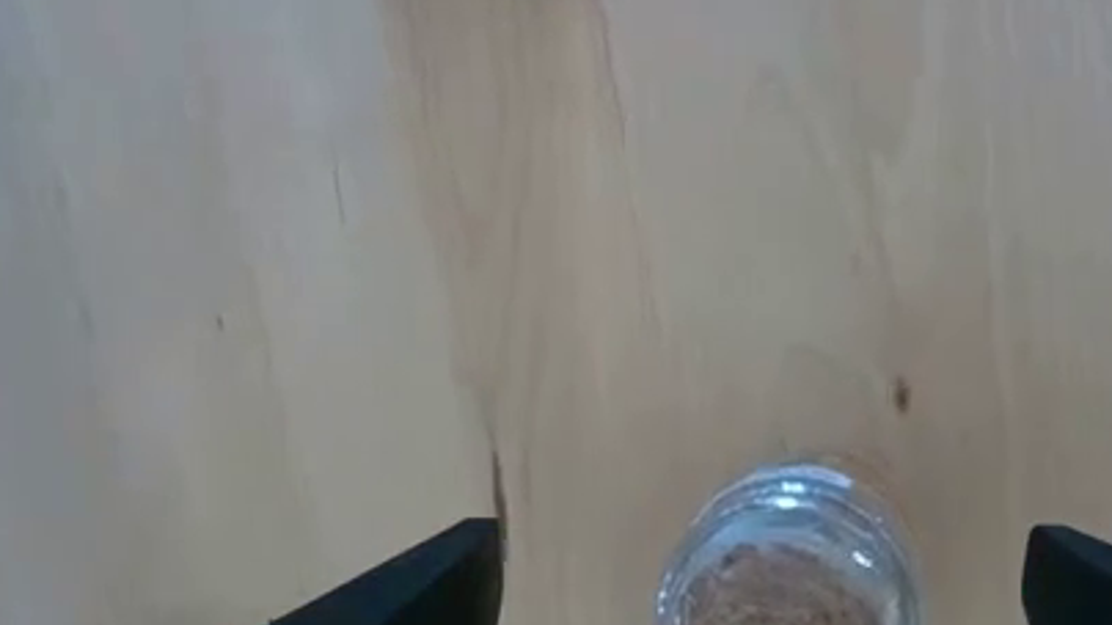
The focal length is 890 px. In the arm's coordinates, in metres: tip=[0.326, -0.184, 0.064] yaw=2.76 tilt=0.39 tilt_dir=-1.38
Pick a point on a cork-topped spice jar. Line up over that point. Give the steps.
Cork-topped spice jar: at (788, 598)
Going straight down, the gripper lands at: (772, 542)
Offset right in the image ≈ 0.003 m
Offset up in the image ≈ -0.007 m
Image right, in the arm's axes = (cos(yaw), sin(yaw)) = (cos(2.76), sin(2.76)) = (-0.928, 0.372)
Image up, in the arm's axes = (-sin(yaw), cos(yaw)) = (-0.372, -0.928)
Move = offset right · image right + offset up · image up = 0.003 · (-0.928, 0.372) + (-0.007) · (-0.372, -0.928) = (0.000, 0.008) m
New position = tip + move = (0.326, -0.184) + (0.000, 0.008) = (0.326, -0.176) m
Length of the move = √(0.000² + 0.008²) = 0.008 m
Lined up already (within 0.02 m)? 0.008 < 0.02, so yes
